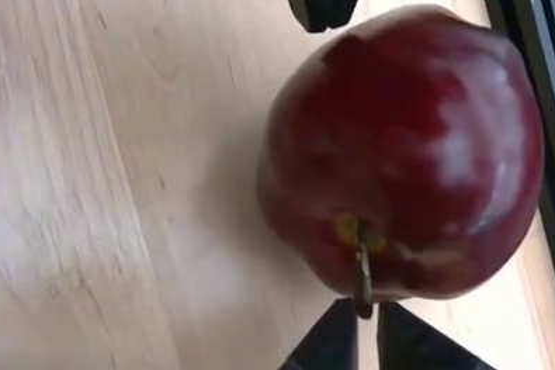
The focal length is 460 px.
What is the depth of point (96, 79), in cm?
12.2
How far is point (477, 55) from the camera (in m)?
0.098
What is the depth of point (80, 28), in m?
0.122
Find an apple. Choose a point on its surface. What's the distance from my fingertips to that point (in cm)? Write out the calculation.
Where the fingertips would meet: at (371, 319), depth ≈ 10.9 cm
Apple: at (403, 148), depth ≈ 9.1 cm
Ahead = object depth - fingertip depth = 9.1 - 10.9 = -1.8 cm
Right of the fingertips ≈ 0.5 cm
Down from the fingertips ≈ -3.7 cm
Total distance = √(ahead² + right² + down²) = √((-1.8)² + 0.5² + (-3.7)²) = 4.1 cm
